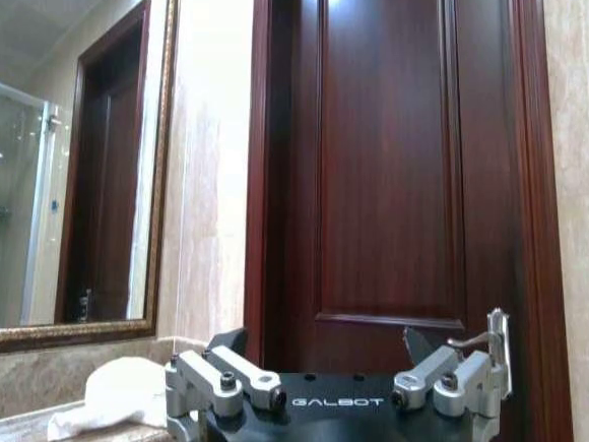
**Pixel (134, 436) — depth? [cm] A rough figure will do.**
77

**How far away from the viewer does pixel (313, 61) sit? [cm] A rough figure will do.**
112

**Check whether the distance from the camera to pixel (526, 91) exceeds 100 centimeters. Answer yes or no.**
no

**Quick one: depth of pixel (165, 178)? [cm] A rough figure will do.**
122

